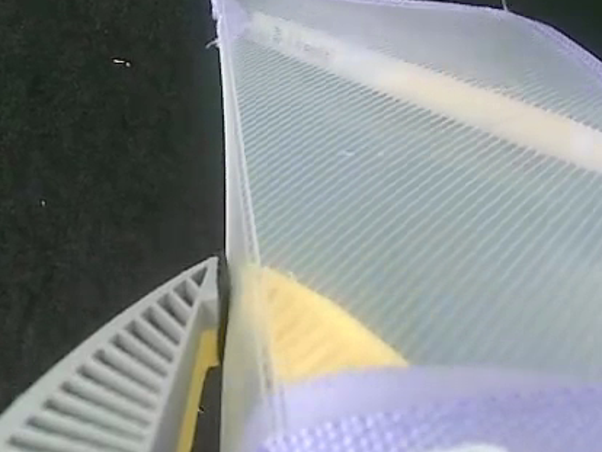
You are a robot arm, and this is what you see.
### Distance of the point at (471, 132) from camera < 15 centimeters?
No

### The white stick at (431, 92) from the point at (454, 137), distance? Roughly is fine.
2 centimeters

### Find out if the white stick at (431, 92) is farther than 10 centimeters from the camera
Yes

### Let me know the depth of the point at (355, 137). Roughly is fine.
22 centimeters

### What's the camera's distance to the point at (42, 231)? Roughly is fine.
25 centimeters

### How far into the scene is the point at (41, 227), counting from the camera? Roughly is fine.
25 centimeters

